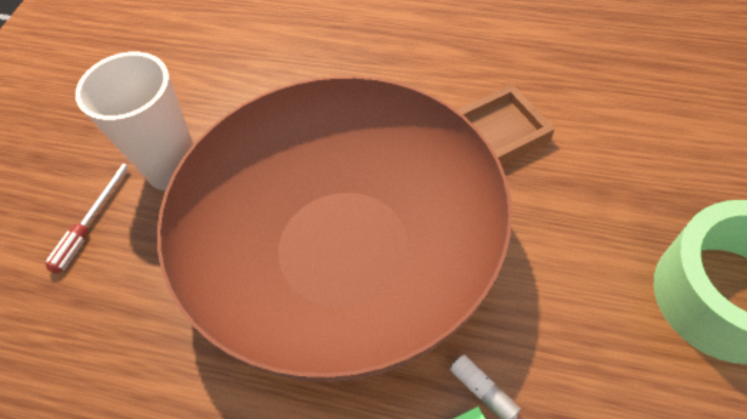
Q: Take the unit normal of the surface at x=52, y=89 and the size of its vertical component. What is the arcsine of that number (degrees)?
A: 90
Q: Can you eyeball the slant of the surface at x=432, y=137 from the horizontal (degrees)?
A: 48
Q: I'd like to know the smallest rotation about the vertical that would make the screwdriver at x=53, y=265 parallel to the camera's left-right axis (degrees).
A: 70
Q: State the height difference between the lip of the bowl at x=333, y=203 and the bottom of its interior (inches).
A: 2.4
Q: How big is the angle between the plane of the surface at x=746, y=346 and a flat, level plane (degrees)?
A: 90
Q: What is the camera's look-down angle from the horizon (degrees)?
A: 57
